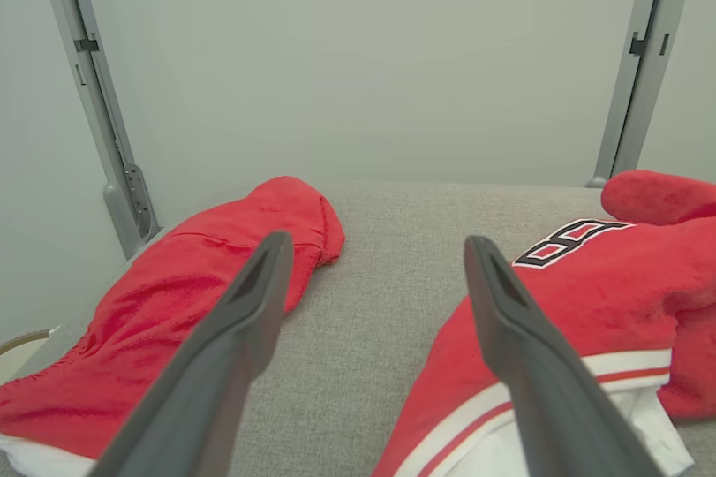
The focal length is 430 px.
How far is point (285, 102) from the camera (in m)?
0.83
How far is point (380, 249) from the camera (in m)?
0.37
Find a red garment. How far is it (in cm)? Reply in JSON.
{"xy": [64, 408], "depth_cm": 22.1}
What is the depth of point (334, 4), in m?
0.74
